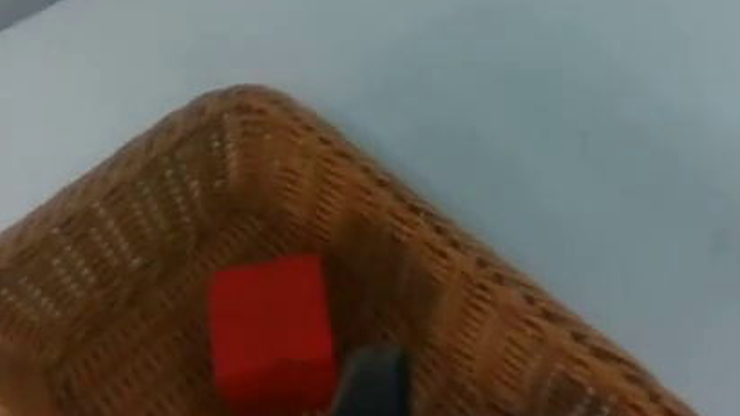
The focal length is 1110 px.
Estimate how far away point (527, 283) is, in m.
0.459
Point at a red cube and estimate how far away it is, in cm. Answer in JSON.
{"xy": [274, 359], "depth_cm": 44.4}
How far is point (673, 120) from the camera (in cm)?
58.7
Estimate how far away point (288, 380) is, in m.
0.454
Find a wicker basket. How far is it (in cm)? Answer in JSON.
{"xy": [64, 333], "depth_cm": 50.8}
